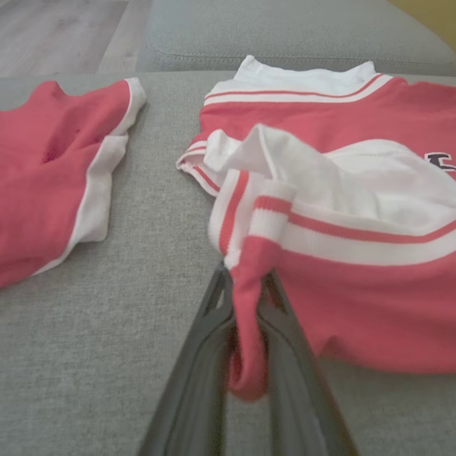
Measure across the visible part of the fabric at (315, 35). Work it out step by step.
True size ≈ 50.9 cm
Opposite edges: (145, 33), (439, 38)
Size in pixels = sqrt((439 - 145)^2 + (38 - 33)^2) = 294 px
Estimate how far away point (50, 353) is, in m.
0.119
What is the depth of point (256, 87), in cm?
24.5
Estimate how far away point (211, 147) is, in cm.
16.8
